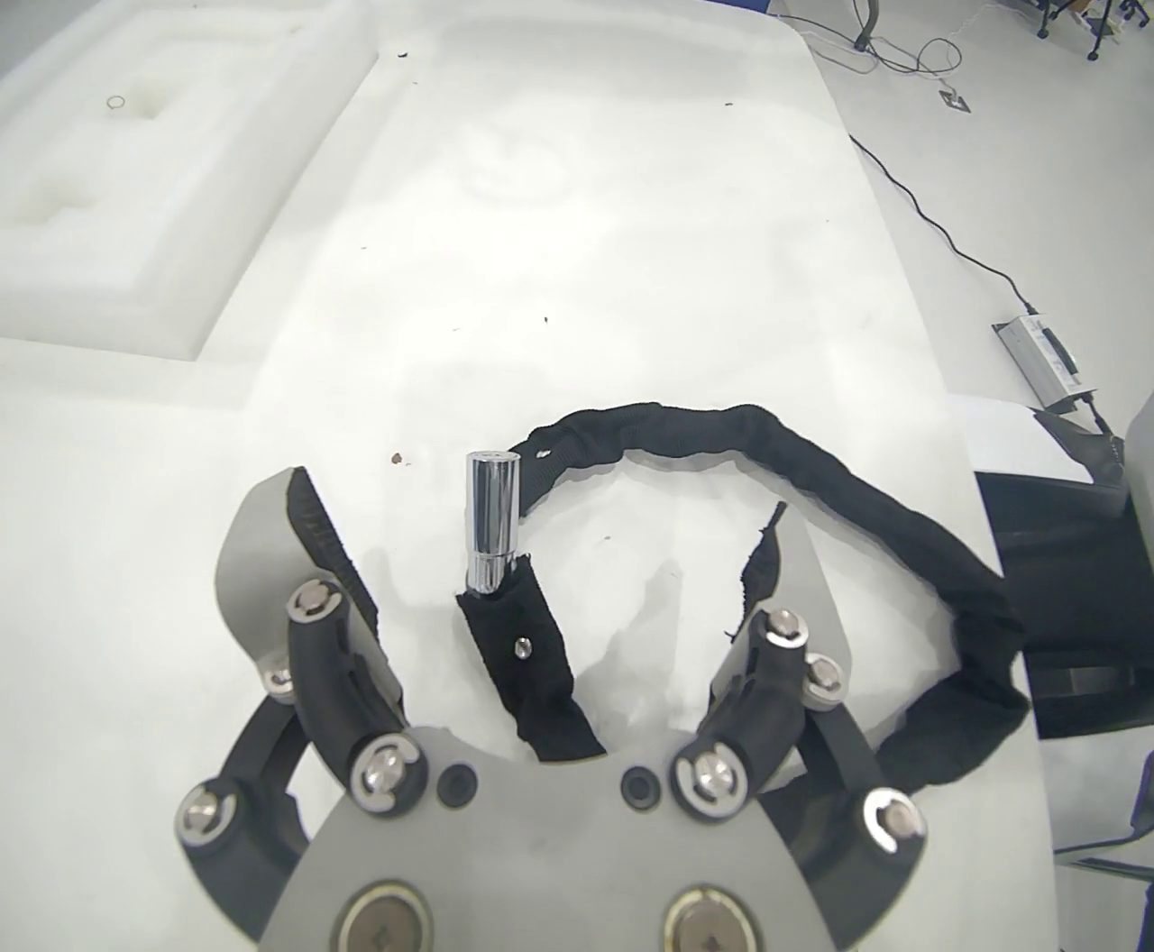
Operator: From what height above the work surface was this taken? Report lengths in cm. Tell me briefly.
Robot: The camera is at 17.5cm.
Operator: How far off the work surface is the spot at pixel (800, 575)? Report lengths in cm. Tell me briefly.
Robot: It's 8.4cm up.
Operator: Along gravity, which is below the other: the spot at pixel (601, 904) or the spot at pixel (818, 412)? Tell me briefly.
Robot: It's the spot at pixel (818, 412).
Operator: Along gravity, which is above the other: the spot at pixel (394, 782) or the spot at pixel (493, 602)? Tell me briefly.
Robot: It's the spot at pixel (394, 782).
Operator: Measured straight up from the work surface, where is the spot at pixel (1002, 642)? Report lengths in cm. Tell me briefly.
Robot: Its height is 1.8cm.
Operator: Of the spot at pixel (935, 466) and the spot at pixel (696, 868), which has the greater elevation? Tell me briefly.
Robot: The spot at pixel (696, 868) is higher.
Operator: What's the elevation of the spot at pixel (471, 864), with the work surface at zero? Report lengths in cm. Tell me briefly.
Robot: Its height is 11.0cm.
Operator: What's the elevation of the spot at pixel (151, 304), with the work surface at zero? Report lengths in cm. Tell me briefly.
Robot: Its height is 2.7cm.
